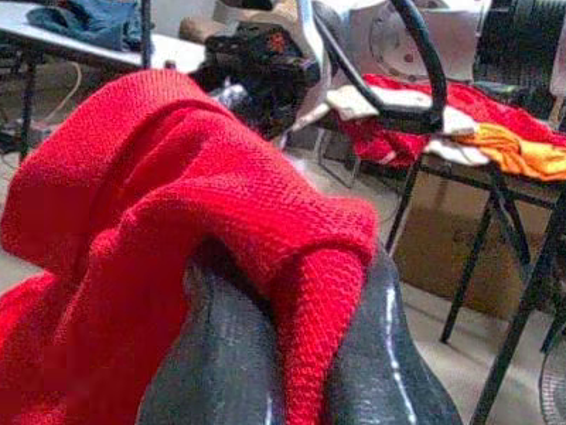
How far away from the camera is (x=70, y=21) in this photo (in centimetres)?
115.1

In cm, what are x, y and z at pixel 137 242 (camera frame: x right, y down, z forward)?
(-2.5, 0.5, 9.8)

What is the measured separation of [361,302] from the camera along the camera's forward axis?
0.068m

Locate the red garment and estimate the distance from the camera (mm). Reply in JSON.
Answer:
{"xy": [154, 211], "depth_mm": 91}

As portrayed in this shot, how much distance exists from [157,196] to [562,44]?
33.2 cm

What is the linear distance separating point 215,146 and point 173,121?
1.7 centimetres

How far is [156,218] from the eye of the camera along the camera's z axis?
91 millimetres

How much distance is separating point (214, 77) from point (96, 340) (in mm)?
242

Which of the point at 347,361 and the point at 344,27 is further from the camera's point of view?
the point at 344,27

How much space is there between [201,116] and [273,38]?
217 mm

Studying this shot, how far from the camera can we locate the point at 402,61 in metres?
0.390

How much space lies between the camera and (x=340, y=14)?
396mm

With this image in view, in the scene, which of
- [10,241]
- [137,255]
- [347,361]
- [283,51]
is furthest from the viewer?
[283,51]

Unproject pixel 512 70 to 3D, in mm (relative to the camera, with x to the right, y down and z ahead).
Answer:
(143, -89, 373)

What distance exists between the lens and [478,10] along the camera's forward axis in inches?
14.40

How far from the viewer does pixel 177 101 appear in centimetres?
13.1

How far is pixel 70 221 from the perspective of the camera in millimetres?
135

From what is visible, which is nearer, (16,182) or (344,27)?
(16,182)
